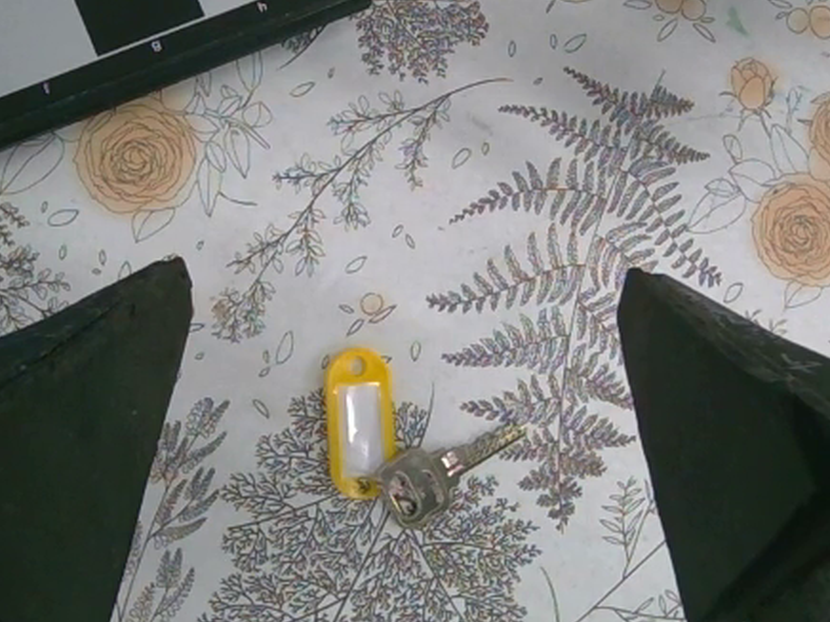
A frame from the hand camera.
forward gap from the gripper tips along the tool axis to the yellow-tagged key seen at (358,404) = 0.036 meters
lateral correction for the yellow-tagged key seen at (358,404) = Left
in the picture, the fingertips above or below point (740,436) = Above
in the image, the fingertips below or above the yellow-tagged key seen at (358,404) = Above
